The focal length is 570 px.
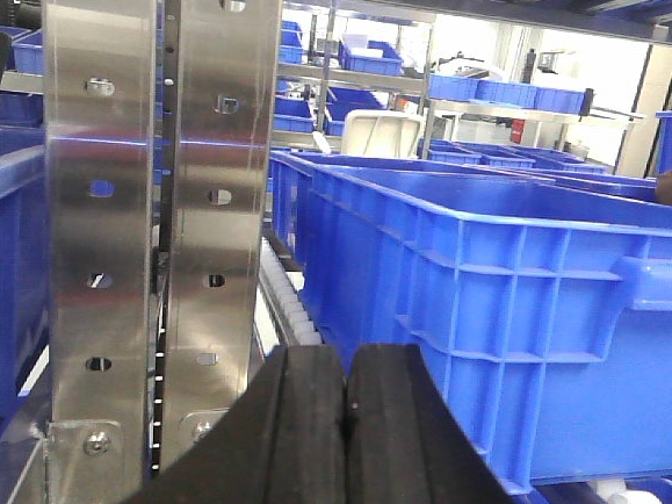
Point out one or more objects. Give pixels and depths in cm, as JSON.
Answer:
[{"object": "blue bin wall", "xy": [499, 316], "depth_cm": 32.2}]

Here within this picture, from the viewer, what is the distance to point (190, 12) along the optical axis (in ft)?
0.89

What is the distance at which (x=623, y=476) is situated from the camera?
36.9 cm

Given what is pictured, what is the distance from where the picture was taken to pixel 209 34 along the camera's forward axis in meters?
0.28

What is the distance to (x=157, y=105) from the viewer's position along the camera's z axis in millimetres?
282

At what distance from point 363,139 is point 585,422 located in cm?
212.8

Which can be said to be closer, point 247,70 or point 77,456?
point 247,70

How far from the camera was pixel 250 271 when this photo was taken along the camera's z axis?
0.32 m

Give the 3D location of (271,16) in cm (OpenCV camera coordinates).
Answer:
(-3.2, -11.6, 27.9)

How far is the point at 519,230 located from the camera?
0.31m

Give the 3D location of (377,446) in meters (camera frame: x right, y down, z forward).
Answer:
(0.006, 0.026, 0.080)

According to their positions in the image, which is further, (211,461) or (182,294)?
(182,294)

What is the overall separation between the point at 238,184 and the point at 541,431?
225 millimetres

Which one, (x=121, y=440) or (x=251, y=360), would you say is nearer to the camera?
(x=121, y=440)

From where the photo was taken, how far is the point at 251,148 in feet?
0.97

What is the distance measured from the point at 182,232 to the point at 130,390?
89 millimetres

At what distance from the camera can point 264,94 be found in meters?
0.29

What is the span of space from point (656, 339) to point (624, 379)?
0.03 metres
